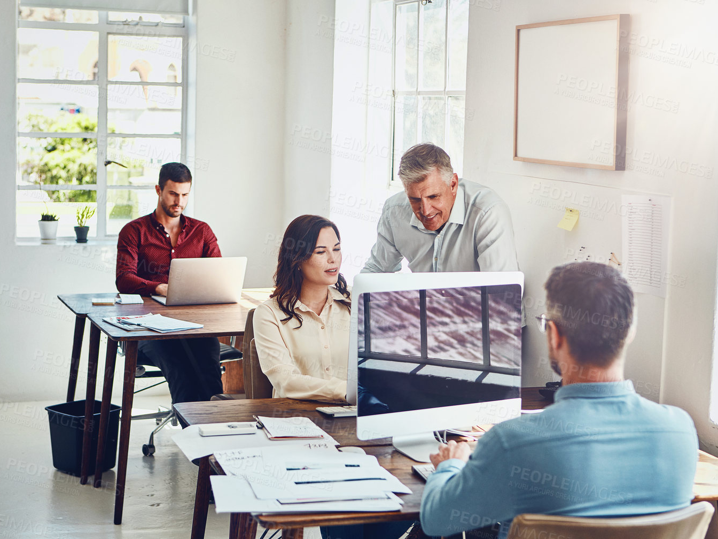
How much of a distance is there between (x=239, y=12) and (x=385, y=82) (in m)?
1.23

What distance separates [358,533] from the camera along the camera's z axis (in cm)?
255

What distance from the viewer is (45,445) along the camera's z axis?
15.2 ft

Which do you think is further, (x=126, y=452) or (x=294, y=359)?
(x=126, y=452)

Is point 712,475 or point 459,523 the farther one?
point 712,475

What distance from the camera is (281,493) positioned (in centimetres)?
191

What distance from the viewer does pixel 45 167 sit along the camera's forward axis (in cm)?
544

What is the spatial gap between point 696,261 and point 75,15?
4257 millimetres

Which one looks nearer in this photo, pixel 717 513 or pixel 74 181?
pixel 717 513

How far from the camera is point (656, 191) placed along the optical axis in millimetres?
2683

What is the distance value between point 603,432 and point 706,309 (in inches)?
38.3

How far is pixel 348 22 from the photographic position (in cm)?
503

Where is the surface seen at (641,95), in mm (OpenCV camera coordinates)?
(877, -540, 2740)

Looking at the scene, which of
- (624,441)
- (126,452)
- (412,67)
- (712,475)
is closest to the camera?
(624,441)

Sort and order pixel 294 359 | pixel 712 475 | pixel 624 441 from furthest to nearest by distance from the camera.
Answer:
pixel 294 359 > pixel 712 475 > pixel 624 441

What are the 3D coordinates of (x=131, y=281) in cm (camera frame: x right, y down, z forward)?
(-120, 6, 456)

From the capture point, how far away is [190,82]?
5636 millimetres

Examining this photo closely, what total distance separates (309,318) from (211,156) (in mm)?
2930

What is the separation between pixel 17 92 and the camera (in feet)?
17.4

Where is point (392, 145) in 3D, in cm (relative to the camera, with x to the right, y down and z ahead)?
(19, -70, 493)

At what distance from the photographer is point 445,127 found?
438cm

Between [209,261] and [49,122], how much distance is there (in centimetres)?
188

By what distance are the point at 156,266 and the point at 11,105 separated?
1.40 metres
